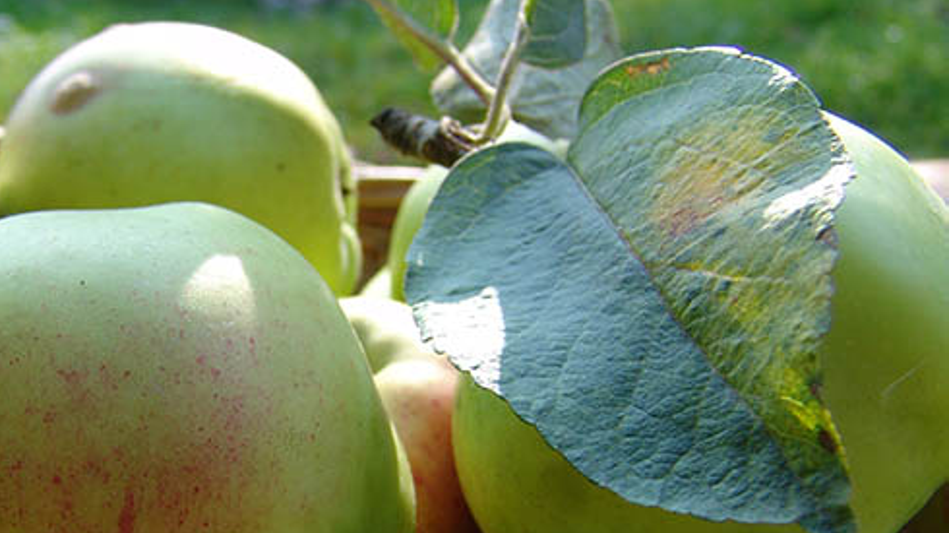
[request] Guess how far the apple leaf at (657, 289) is from the lens.
(a) 460 mm
(b) 248 mm
[reply] b
[request] Taking depth into account, what's the distance between the apple leaf at (657, 289) and the green apple at (121, 471)?
(a) 73 mm
(b) 151 mm
[reply] a
[request] depth from camera for the green apple at (121, 471)
(a) 154 mm
(b) 232 mm
[reply] b
